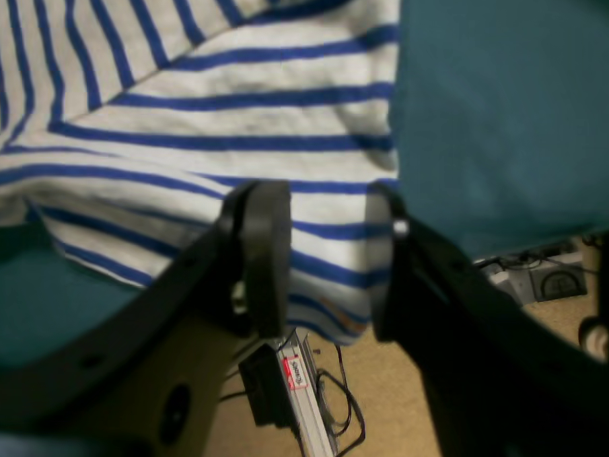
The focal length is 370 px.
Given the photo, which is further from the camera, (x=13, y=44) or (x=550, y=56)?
(x=13, y=44)

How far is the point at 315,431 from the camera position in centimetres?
88.5

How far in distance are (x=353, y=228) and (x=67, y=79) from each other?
0.15 metres

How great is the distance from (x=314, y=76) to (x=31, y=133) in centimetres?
13.4

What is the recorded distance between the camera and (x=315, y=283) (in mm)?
141

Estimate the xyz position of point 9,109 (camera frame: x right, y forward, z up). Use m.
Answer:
(-0.143, 0.186, 0.058)

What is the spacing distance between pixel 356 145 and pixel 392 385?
0.87 meters

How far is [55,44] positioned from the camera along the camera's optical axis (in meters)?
0.18

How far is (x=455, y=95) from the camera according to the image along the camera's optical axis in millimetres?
128

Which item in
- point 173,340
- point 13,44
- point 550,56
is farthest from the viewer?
point 13,44

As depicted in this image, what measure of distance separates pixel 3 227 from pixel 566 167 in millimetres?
262

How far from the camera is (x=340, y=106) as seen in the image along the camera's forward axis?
14.0 cm

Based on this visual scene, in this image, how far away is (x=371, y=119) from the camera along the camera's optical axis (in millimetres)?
135

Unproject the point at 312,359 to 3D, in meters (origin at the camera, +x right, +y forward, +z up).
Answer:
(0.022, 0.927, -0.329)

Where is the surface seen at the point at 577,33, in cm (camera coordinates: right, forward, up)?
(9.0, 11.5, 6.4)

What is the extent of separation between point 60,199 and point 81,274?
39 millimetres

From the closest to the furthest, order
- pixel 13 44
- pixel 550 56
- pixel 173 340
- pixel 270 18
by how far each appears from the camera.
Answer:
pixel 173 340 < pixel 550 56 < pixel 270 18 < pixel 13 44

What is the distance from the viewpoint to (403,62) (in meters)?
0.13

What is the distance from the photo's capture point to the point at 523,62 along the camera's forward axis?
12.1 cm

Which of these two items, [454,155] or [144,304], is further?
[454,155]

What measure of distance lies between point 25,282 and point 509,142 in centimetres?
23.4

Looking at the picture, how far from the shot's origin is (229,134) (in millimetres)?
157
